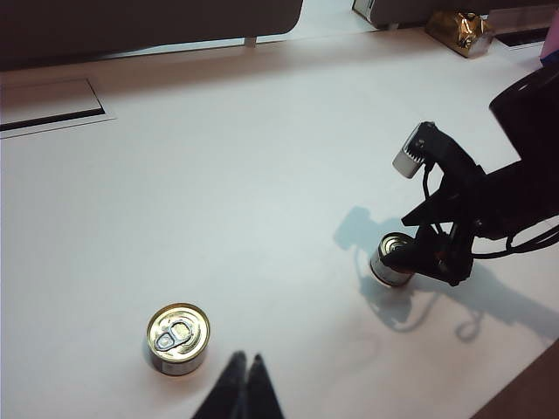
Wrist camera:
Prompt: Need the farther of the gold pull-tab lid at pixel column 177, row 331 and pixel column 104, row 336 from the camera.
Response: pixel column 104, row 336

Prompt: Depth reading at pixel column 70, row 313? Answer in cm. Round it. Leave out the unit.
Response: 38

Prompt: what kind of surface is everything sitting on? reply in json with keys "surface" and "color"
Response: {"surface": "table", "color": "white"}

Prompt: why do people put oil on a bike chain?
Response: oil cuts down friction and helps keep the chain from rusting.

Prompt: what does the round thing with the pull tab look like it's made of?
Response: it looks like it's made of metal.

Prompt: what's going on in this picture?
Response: a black robotic gripper is reaching down to a small can on a white table, with another can nearby and a shiny gold package near the back.

